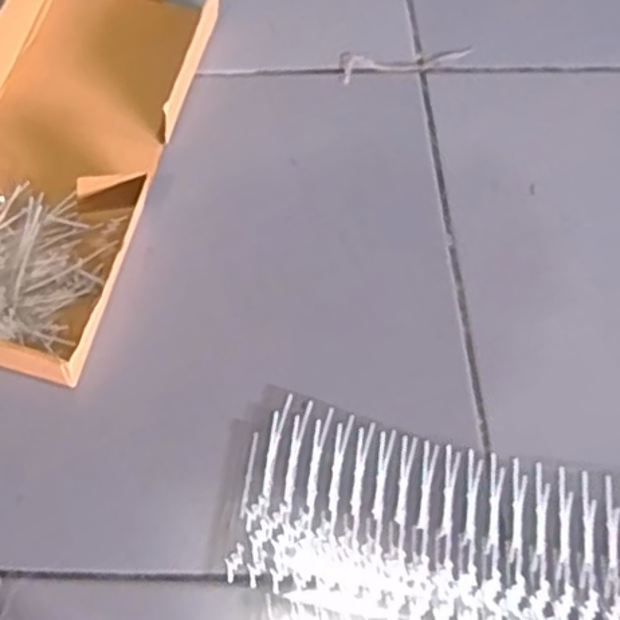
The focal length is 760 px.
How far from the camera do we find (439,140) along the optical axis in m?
0.640

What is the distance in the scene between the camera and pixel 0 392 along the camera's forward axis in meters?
0.508

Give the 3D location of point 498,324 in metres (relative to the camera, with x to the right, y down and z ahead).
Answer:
(0.127, 0.009, 0.579)

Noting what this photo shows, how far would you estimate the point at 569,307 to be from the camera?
0.590 m

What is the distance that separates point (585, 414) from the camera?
0.560m

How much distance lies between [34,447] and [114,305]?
11.8 centimetres

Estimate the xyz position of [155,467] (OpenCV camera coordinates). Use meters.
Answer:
(-0.107, 0.107, 0.505)

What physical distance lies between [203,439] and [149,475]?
44 mm

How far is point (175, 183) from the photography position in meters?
0.593

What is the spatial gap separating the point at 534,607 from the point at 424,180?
30.9 cm

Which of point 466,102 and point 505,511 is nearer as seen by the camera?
point 505,511

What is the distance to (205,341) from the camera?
0.550 m

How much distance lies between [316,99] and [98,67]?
0.601 ft

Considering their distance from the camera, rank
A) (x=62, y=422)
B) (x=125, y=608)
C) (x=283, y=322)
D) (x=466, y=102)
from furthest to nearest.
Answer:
(x=466, y=102) > (x=283, y=322) > (x=62, y=422) > (x=125, y=608)

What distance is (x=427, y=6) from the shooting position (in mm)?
687

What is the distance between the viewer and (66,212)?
557 mm

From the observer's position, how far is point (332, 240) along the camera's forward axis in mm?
594

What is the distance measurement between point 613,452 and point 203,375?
0.897ft

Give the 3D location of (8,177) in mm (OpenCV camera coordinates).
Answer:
(-240, -106, 567)

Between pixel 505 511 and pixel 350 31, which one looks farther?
pixel 350 31

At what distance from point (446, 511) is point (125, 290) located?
0.870ft

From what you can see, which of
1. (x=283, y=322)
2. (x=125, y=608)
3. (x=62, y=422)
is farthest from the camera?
(x=283, y=322)
